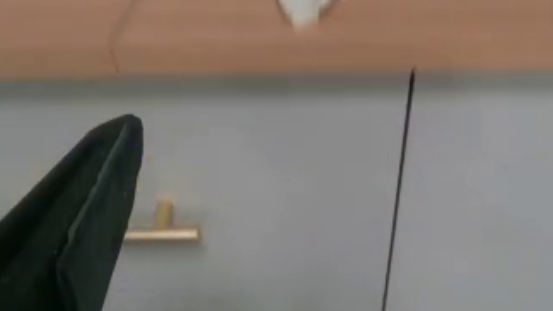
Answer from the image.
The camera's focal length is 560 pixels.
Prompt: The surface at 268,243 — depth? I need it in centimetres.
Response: Around 43.1 centimetres

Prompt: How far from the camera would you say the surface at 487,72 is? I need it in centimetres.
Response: Around 31.9 centimetres

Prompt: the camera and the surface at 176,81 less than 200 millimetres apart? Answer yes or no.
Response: No

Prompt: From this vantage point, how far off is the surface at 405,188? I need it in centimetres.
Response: Around 38.9 centimetres

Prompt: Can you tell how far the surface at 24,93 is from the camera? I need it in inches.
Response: Around 12.7 inches

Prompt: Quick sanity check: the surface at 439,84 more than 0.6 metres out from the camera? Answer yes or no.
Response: No

